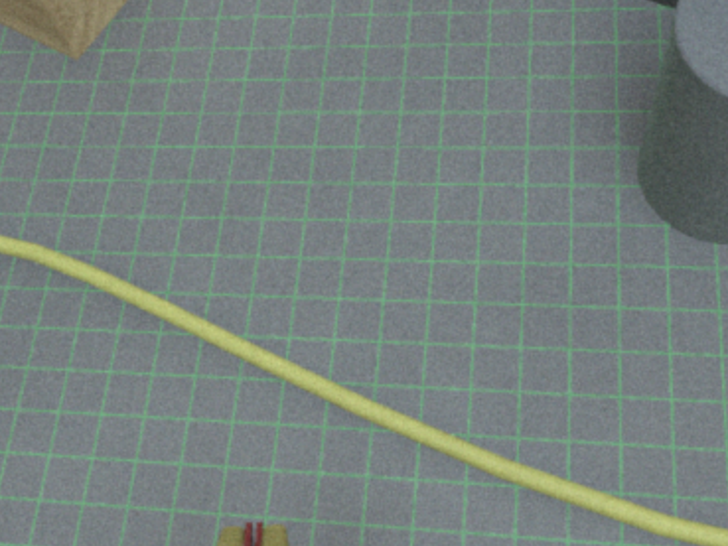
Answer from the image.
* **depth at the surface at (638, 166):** 23.1 cm
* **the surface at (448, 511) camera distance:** 20.1 cm
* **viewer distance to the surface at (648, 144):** 21.8 cm
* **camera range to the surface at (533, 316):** 21.9 cm
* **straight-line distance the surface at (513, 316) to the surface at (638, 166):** 4.7 cm
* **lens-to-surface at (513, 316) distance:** 22.0 cm
